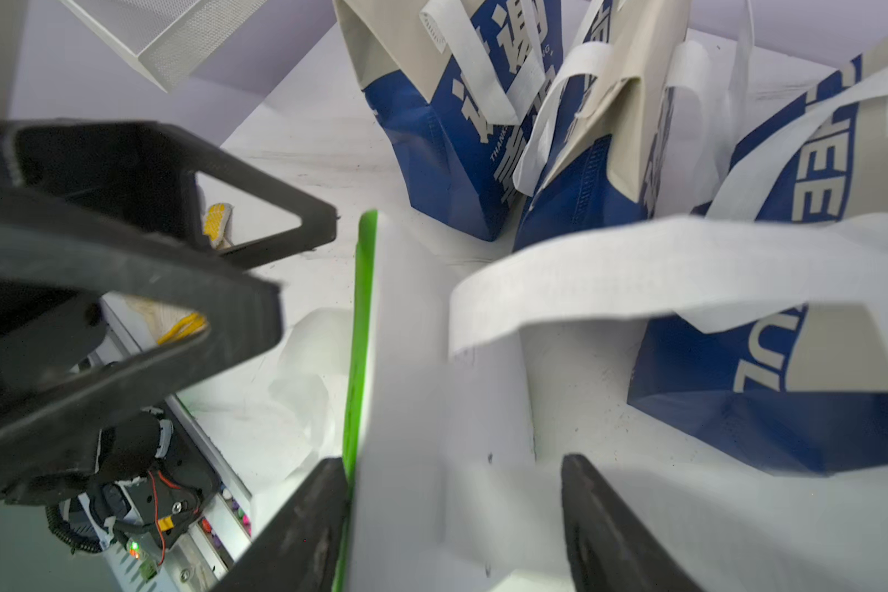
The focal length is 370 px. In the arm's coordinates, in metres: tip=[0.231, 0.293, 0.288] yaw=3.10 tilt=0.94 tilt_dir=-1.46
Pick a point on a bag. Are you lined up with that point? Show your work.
Bag: at (456, 60)
Spot straight below the gripper: (509, 469)
Offset right in the image ≈ -0.011 m
Offset up in the image ≈ 0.243 m
Image right, in the arm's axes = (cos(yaw), sin(yaw)) = (cos(3.10), sin(3.10)) = (-0.999, 0.042)
Image up, in the arm's axes = (-sin(yaw), cos(yaw)) = (-0.042, -0.999)
Move = offset right × image right + offset up × image up = -0.011 × (-0.999, 0.042) + 0.243 × (-0.042, -0.999) = (0.001, -0.243) m
Target = tip + move = (0.231, 0.293) + (0.001, -0.243) = (0.232, 0.050) m
Distance to move = √(0.001² + (-0.243)²) = 0.243 m
Lined up (within 0.02 m)? 0.243 ≥ 0.02, so no
